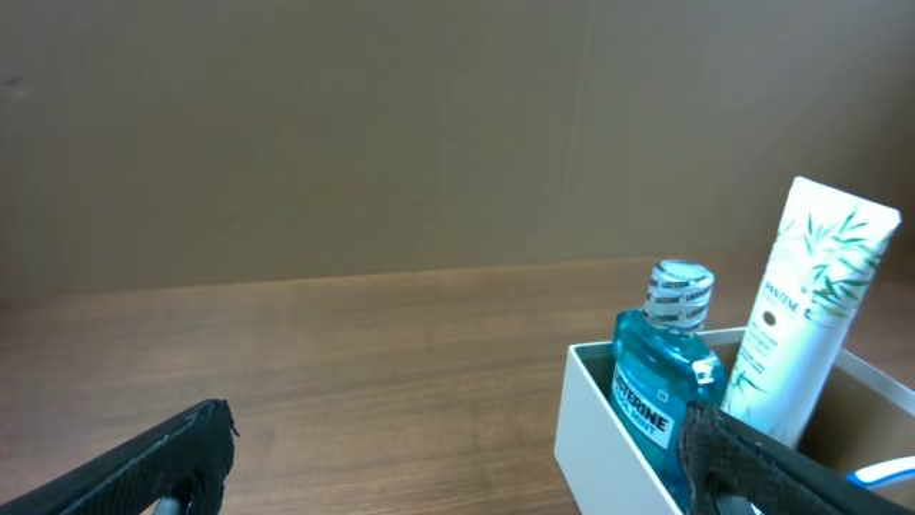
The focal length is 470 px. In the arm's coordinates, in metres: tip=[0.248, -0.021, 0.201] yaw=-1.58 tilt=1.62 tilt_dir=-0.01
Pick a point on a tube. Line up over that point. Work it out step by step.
Tube: at (801, 329)
Where the gripper would land: below the image
Error right in the image ≈ 0.208 m
Error up in the image ≈ 0.161 m
Image right, in the arm's axes = (cos(yaw), sin(yaw)) = (cos(-1.58), sin(-1.58)) = (-0.009, -1.000)
Image up, in the arm's axes = (-sin(yaw), cos(yaw)) = (1.000, -0.009)
Move = error right × image right + error up × image up = 0.208 × (-0.009, -1.000) + 0.161 × (1.000, -0.009) = (0.159, -0.209) m
New position = tip + move = (0.248, -0.021) + (0.159, -0.209) = (0.407, -0.230) m
Distance to move = √(0.159² + (-0.209)²) = 0.263 m
Lined up before the move (within 0.02 m)? 0.263 ≥ 0.02, so no
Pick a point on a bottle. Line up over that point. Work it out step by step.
Bottle: at (661, 364)
Where the gripper would land: below the image
Error right in the image ≈ 0.115 m
Error up in the image ≈ 0.138 m
Image right, in the arm's axes = (cos(yaw), sin(yaw)) = (cos(-1.58), sin(-1.58)) = (-0.009, -1.000)
Image up, in the arm's axes = (-sin(yaw), cos(yaw)) = (1.000, -0.009)
Move = error right × image right + error up × image up = 0.115 × (-0.009, -1.000) + 0.138 × (1.000, -0.009) = (0.137, -0.116) m
New position = tip + move = (0.248, -0.021) + (0.137, -0.116) = (0.385, -0.137) m
Distance to move = √(0.137² + (-0.116)²) = 0.180 m
Lined up before the move (within 0.02 m)? 0.180 ≥ 0.02, so no
